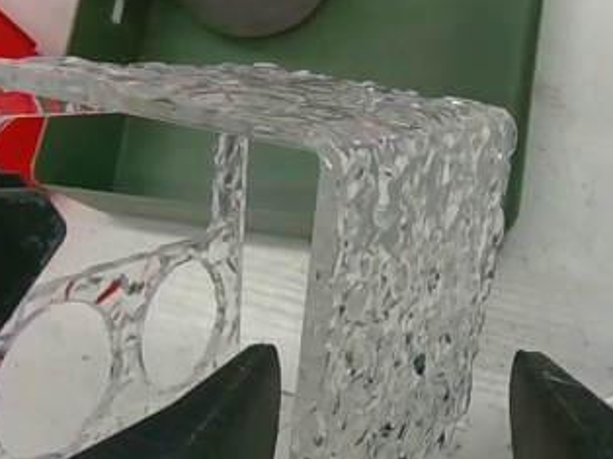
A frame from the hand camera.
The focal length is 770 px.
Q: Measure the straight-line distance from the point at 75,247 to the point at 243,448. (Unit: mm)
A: The distance is about 292 mm.
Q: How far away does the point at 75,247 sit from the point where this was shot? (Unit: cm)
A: It's 38.8 cm away.
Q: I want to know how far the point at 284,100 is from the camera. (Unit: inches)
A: About 5.7 in.
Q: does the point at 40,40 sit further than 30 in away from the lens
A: no
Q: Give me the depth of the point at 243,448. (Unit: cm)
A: Around 11.5 cm.
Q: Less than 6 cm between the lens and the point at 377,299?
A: no
